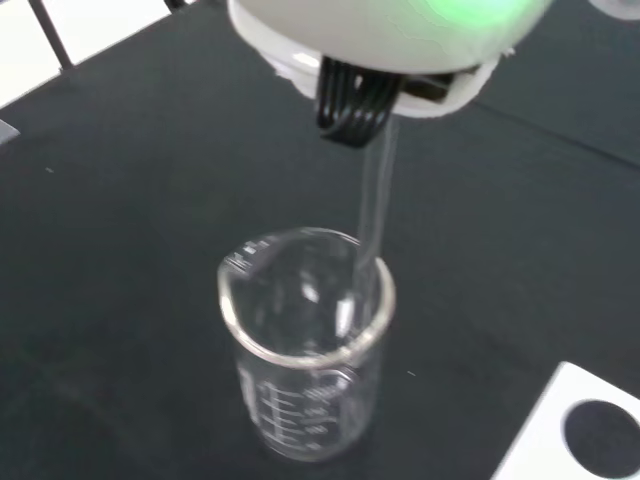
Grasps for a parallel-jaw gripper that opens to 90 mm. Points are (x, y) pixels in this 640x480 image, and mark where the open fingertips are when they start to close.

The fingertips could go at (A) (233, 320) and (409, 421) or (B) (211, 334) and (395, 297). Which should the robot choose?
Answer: B

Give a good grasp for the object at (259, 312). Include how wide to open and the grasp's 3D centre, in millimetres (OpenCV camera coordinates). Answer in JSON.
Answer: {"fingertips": [[202, 337], [411, 321]], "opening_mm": 90, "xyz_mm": [-6, 38, 263]}

